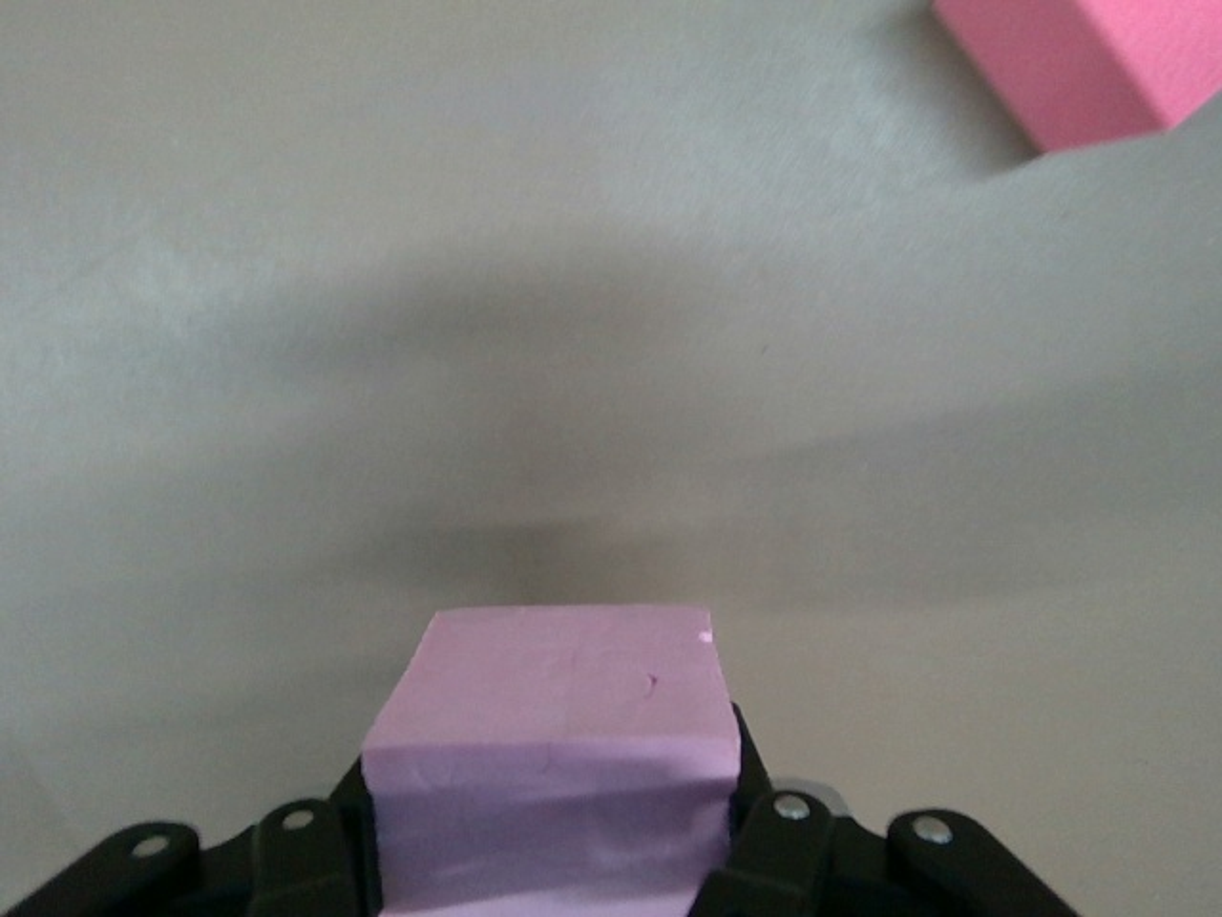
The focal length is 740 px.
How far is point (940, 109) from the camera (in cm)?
22.2
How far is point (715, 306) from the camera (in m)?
0.245
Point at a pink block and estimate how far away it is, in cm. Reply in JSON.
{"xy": [548, 755], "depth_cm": 12.0}
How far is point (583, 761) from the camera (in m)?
0.121
